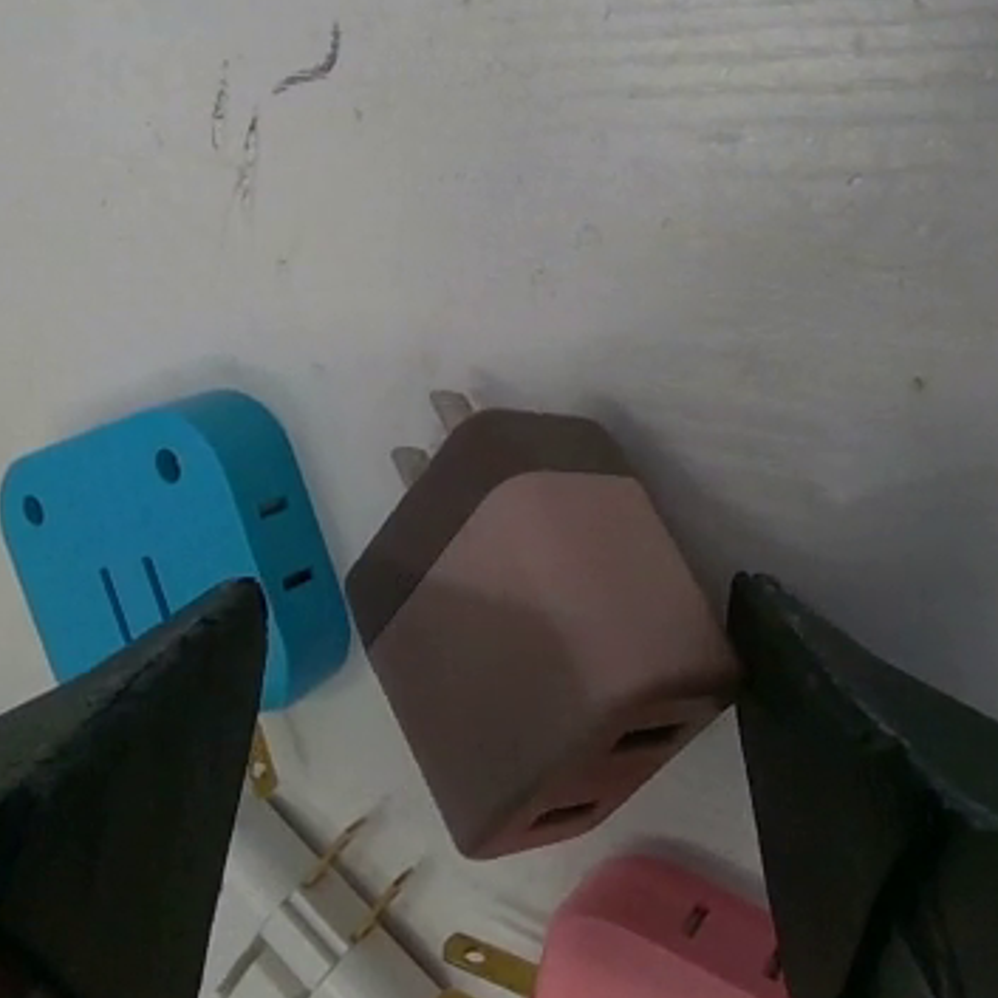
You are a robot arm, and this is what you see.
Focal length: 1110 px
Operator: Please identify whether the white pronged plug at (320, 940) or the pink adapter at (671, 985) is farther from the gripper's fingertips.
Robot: The white pronged plug.
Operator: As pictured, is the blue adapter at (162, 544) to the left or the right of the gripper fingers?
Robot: Left.
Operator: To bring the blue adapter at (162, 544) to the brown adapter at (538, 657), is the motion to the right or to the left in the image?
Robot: Right.
